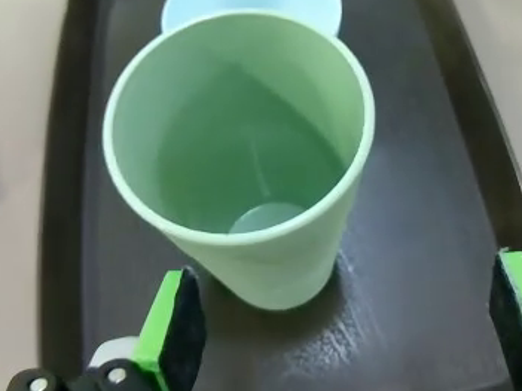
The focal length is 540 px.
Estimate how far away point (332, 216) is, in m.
0.162
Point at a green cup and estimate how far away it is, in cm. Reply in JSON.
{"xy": [238, 167], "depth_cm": 26.6}
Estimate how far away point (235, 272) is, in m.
0.180
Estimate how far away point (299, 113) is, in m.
0.231
